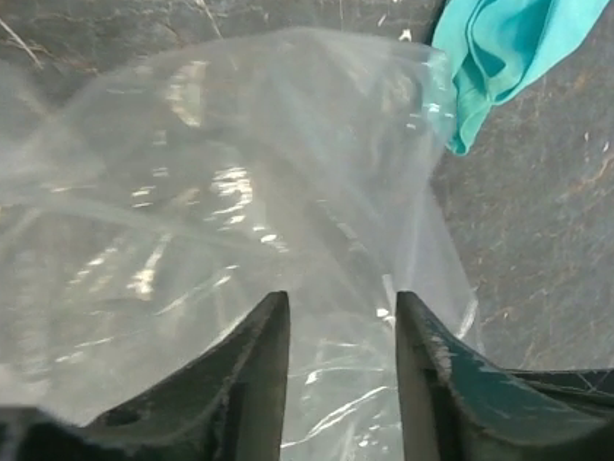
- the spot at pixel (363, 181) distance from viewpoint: 35.3 cm
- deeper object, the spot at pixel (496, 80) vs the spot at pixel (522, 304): the spot at pixel (522, 304)
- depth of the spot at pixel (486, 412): 7.2 cm
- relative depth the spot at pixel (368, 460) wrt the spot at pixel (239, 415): 34.8 cm
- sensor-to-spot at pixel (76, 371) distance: 27.0 cm
